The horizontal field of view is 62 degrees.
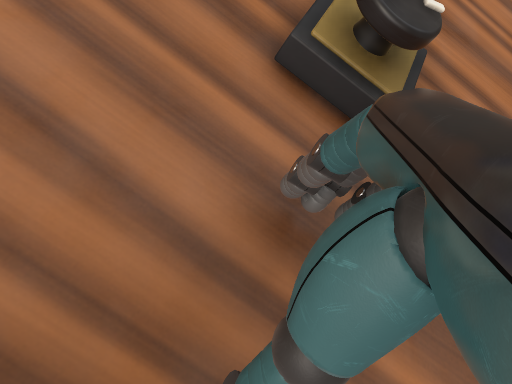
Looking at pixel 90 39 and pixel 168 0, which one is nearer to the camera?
pixel 90 39

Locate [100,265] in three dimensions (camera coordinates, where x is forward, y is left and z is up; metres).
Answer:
(0.182, 0.066, -0.031)

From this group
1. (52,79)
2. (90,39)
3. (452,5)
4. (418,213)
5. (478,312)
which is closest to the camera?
(478,312)

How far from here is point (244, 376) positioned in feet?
0.41

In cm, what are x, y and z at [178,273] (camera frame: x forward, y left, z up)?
(19.5, 3.5, -3.7)

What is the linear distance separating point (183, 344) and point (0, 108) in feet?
0.43

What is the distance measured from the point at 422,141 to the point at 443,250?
32mm

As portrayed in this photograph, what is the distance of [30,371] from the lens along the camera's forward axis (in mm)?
155

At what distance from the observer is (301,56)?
0.28m

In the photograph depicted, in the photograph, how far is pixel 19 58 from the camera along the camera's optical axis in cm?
20.7

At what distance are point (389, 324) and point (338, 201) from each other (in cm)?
17.0

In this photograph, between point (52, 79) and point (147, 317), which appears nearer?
point (147, 317)

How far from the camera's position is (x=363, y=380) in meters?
0.21

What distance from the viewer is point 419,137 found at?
97mm

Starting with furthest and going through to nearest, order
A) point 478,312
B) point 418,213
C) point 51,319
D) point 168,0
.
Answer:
point 168,0 > point 51,319 > point 418,213 > point 478,312

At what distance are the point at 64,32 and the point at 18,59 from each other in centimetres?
3.0

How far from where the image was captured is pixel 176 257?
0.20 m

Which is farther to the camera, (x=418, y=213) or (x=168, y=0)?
(x=168, y=0)

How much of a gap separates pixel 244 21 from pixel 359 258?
0.24 meters

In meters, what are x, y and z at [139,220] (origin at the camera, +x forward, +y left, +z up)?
(0.198, 0.054, -0.013)

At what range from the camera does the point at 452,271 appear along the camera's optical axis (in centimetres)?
6.9

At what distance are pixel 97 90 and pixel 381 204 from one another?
175mm

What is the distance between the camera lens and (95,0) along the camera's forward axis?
0.24 metres
